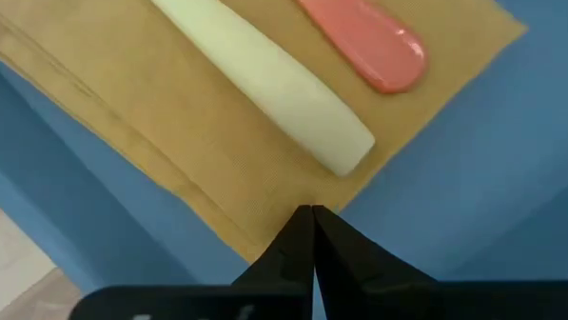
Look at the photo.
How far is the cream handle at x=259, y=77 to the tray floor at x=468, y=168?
81 mm
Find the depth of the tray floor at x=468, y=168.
111 mm
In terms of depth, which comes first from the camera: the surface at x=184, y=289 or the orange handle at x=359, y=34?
The surface at x=184, y=289
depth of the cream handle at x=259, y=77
98 mm
